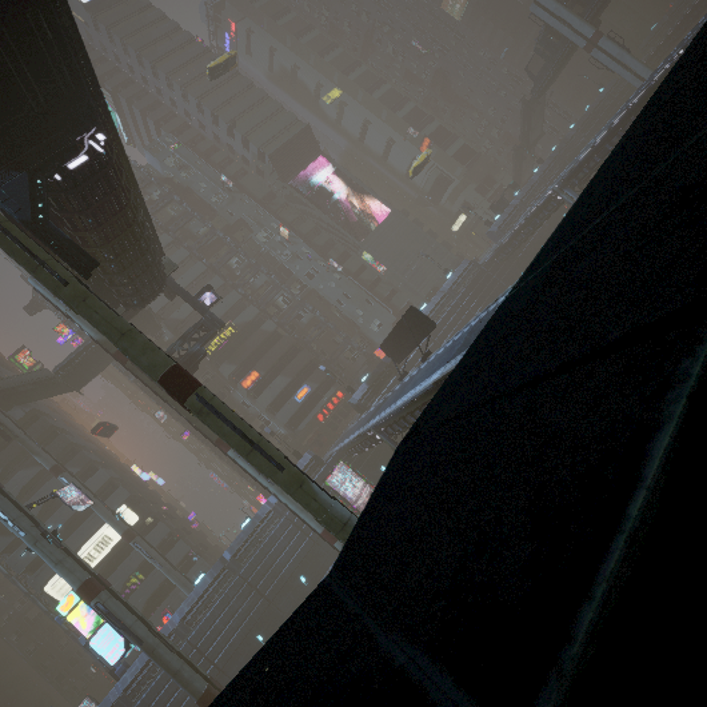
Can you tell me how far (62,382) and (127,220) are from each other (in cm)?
3081

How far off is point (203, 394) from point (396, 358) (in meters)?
20.7

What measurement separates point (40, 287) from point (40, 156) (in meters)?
16.7

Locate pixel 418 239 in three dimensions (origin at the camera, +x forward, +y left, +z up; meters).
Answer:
(65.54, -9.78, 17.45)

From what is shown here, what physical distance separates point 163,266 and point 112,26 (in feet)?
200

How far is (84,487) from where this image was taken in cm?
3926

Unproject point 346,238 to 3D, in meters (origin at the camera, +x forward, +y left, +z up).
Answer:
(63.81, 1.19, 17.25)

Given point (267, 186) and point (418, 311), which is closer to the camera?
point (418, 311)

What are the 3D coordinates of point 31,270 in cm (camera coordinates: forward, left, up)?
(1341, 1031, 267)

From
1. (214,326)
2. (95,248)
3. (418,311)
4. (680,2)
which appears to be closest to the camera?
(95,248)

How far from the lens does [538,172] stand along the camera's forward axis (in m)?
60.7

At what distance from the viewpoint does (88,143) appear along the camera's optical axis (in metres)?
17.0

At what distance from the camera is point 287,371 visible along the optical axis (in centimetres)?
5303

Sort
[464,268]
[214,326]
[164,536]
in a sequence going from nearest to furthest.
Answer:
1. [214,326]
2. [164,536]
3. [464,268]

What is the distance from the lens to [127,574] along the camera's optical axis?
44.4m

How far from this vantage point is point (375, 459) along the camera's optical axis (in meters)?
42.0

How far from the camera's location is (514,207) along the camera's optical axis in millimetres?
57249

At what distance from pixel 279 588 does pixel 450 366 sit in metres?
30.0

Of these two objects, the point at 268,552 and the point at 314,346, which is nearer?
the point at 268,552

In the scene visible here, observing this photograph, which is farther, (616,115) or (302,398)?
(302,398)

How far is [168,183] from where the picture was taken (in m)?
61.7

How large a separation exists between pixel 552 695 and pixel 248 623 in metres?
42.5

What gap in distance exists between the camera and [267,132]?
6263cm
